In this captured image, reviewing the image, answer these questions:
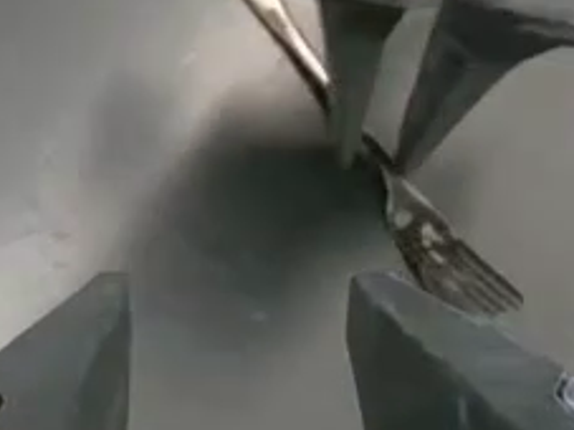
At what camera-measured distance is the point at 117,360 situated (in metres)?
0.087

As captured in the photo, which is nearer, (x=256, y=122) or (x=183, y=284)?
(x=183, y=284)

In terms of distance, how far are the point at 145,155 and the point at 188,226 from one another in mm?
31

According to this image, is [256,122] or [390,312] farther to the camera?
[256,122]

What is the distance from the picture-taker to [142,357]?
0.245m

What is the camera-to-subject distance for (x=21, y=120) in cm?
27.1

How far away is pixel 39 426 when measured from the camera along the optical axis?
0.208 ft

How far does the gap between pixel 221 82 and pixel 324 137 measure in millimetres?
46

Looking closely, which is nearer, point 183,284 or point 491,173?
point 183,284

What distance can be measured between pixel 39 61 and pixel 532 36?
170 millimetres

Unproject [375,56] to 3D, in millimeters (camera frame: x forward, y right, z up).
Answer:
(282, 29, 54)

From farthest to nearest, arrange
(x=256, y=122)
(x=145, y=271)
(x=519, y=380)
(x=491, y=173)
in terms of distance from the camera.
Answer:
(x=491, y=173)
(x=256, y=122)
(x=145, y=271)
(x=519, y=380)

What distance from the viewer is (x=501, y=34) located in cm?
28.4

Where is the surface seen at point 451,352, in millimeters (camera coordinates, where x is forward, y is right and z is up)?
(83, 15, -13)

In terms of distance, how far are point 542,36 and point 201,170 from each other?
123mm

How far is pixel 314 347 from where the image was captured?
272 millimetres

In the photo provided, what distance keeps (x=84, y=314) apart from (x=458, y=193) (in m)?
0.263

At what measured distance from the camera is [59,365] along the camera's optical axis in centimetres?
7.5

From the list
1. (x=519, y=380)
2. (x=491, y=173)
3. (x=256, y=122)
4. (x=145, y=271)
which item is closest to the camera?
(x=519, y=380)

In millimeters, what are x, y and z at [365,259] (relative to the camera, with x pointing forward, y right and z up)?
(299, 26, -15)

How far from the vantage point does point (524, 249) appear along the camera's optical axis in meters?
0.333

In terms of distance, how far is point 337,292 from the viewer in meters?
0.287

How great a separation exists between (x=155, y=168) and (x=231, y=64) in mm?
64
